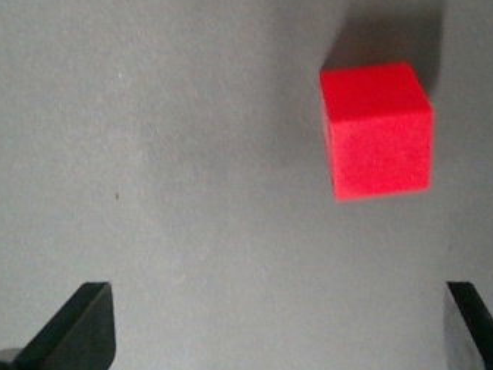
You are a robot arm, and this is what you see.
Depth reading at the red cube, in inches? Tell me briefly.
7.4 inches.
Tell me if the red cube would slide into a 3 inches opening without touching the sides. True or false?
true
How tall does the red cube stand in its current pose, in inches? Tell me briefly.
It stands 1.5 inches high.
